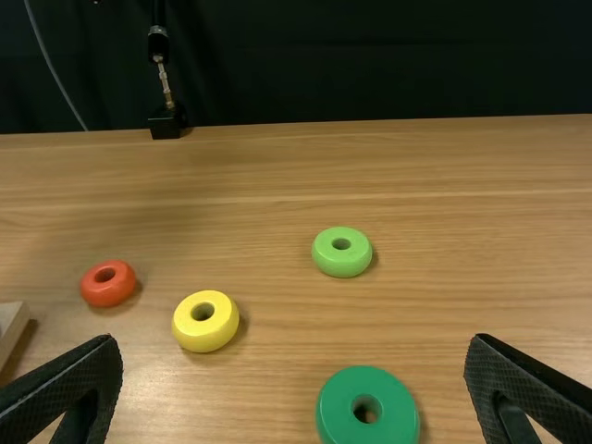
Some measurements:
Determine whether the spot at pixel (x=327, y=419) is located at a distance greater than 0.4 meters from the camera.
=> nope
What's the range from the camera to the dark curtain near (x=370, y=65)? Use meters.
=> 0.61 meters
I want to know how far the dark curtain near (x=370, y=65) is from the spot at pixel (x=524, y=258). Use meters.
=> 0.42 meters
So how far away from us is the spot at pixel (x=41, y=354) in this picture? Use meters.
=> 0.27 meters
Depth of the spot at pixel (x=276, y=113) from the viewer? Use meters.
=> 0.67 meters
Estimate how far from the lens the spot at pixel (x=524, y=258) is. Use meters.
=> 0.32 meters
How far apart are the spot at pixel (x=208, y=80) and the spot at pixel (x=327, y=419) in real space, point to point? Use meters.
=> 0.60 meters
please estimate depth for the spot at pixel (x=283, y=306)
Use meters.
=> 0.29 meters
